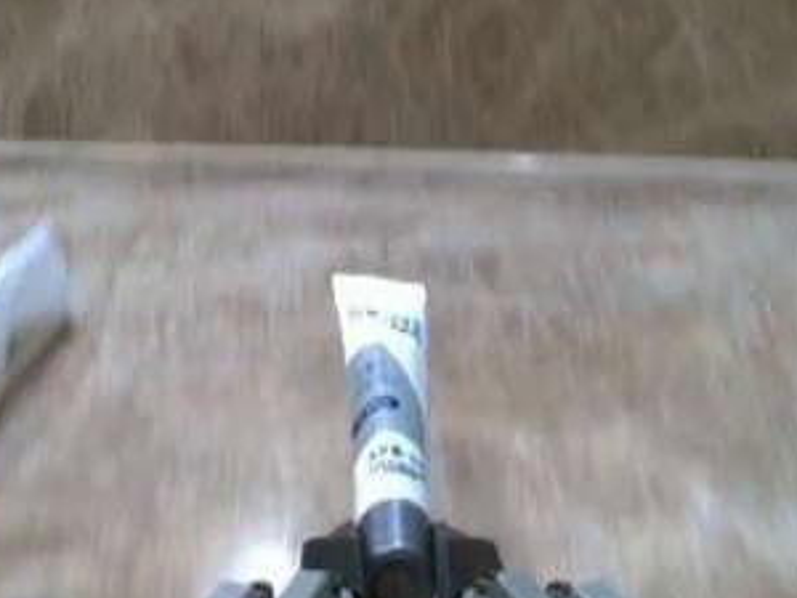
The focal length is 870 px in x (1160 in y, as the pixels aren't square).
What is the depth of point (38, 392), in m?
0.429
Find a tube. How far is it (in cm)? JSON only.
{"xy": [394, 429], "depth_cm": 23.3}
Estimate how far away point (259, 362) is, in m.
0.440
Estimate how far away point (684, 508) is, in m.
0.351
